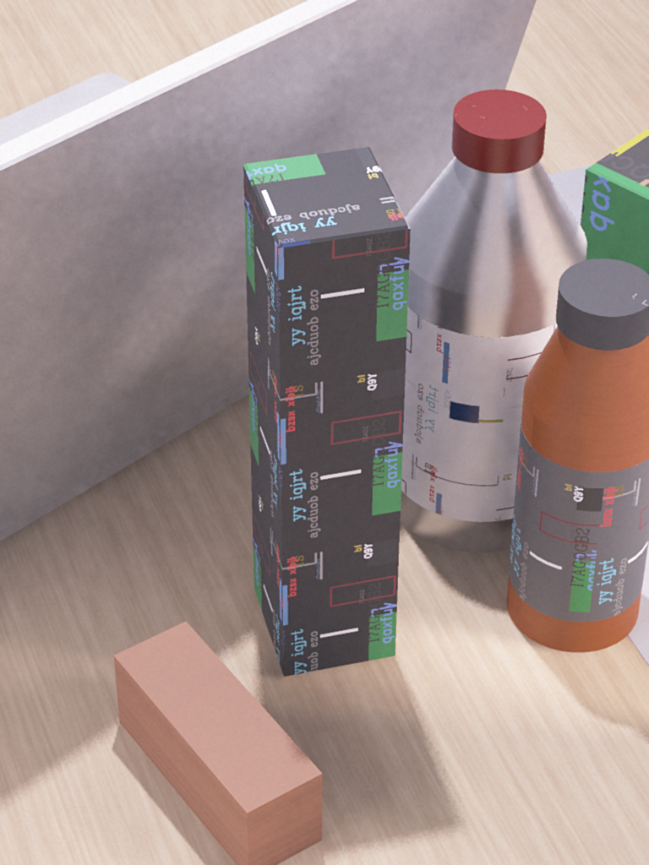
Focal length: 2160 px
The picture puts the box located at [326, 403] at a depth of 654 mm.
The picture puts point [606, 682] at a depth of 726 mm.
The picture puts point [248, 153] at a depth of 706 mm.
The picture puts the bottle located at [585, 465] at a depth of 682 mm.
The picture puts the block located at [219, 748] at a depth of 662 mm.
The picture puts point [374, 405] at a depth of 660 mm.
